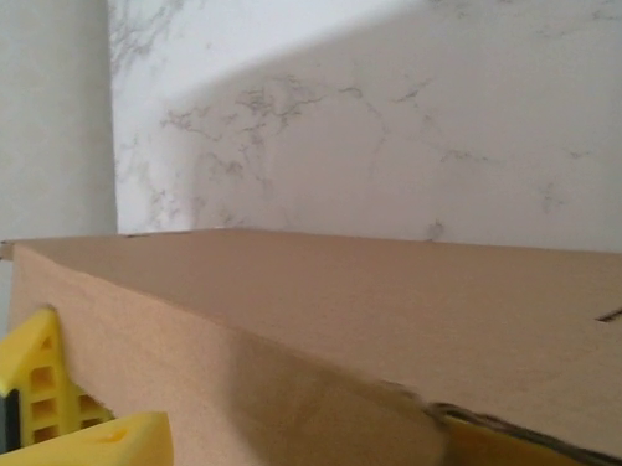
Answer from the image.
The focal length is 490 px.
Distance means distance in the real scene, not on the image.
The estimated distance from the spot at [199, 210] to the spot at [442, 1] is 26.8 centimeters.
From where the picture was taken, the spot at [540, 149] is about 20.7 centimeters away.
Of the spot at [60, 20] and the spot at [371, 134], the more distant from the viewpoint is the spot at [60, 20].
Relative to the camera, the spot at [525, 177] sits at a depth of 21.1 centimeters.
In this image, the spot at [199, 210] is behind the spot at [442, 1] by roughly 19.3 centimeters.
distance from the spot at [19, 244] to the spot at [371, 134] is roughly 20.0 centimeters
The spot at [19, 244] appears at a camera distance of 25.2 centimeters.
